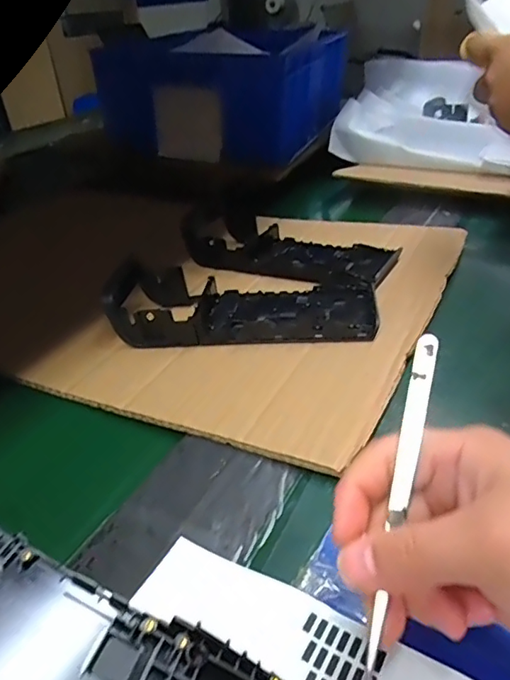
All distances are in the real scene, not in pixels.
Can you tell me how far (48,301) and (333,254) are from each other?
0.371 m

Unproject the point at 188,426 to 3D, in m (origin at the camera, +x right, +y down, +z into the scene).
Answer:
(-0.042, 0.055, 0.339)

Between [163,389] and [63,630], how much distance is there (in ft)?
0.801

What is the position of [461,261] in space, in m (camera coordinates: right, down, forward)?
(0.204, -0.078, 0.526)

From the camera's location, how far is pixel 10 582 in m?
0.141

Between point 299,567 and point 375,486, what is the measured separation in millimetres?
75

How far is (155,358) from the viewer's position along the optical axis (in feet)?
1.362

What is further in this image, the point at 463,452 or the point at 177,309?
the point at 177,309

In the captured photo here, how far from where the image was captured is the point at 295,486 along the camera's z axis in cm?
30.0

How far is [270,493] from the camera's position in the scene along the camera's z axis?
297 mm

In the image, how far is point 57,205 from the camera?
0.793 meters

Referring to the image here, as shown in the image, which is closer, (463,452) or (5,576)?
(5,576)

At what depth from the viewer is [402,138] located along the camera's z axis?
0.792m

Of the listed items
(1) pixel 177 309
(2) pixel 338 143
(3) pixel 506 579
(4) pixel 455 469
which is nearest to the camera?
(3) pixel 506 579

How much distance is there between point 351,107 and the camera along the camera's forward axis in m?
0.832

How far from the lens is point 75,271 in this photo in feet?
2.306

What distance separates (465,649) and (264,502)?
0.386ft

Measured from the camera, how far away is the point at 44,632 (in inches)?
5.28

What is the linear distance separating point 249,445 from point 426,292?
0.237 meters

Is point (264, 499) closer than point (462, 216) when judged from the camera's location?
Yes

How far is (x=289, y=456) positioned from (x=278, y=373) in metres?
0.081

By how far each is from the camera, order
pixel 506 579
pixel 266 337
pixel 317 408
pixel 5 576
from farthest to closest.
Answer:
1. pixel 266 337
2. pixel 317 408
3. pixel 506 579
4. pixel 5 576

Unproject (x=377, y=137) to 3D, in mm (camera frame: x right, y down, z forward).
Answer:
(180, -297, 779)
